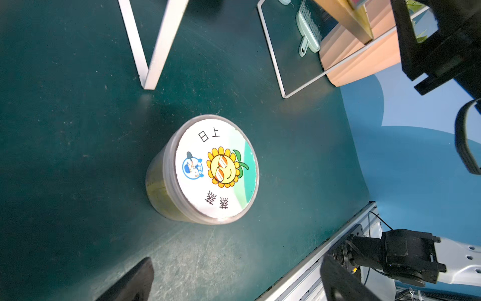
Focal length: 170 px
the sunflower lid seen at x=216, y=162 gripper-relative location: Left 0.6 inches, up 1.1 inches and forward 2.0 inches
